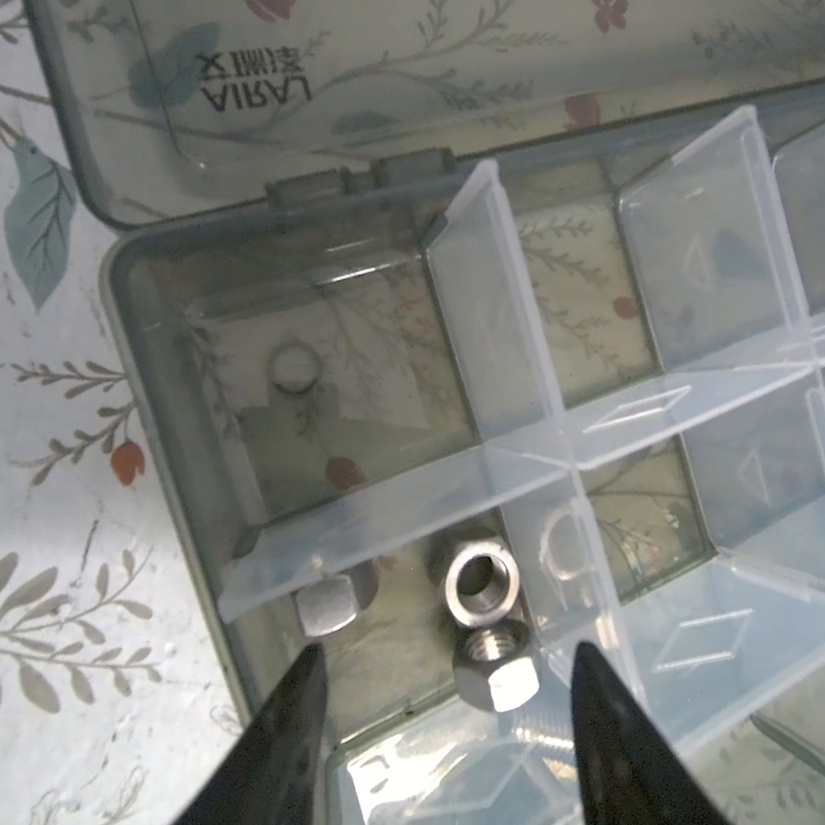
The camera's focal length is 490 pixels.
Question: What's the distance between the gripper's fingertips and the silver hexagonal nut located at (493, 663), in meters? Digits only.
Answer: 0.045

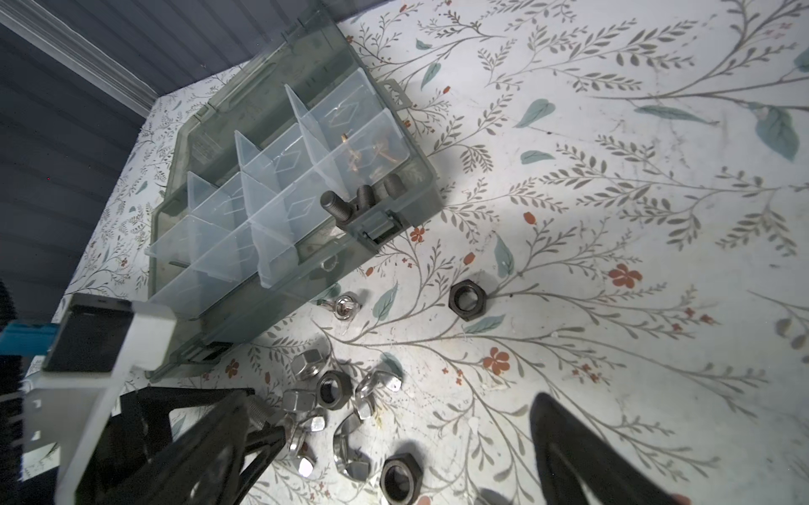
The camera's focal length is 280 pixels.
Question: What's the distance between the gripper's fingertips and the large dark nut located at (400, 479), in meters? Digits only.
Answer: 0.127

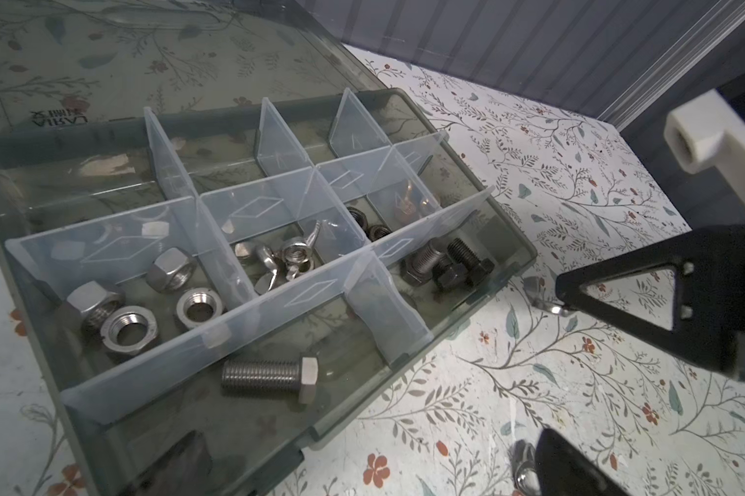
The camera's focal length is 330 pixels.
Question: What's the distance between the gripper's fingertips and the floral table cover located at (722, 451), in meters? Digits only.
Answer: 0.417

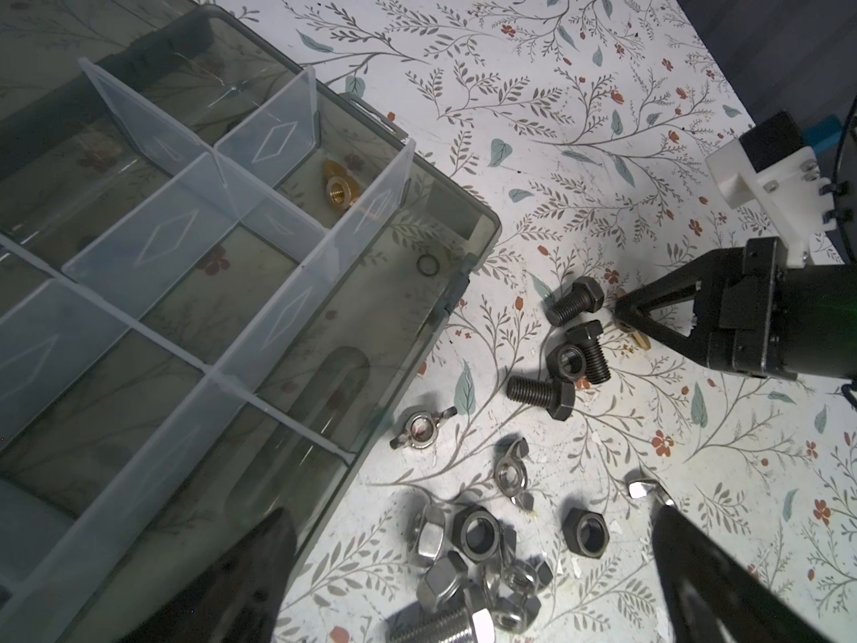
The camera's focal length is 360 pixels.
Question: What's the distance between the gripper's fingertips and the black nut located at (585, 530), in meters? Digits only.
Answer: 0.161

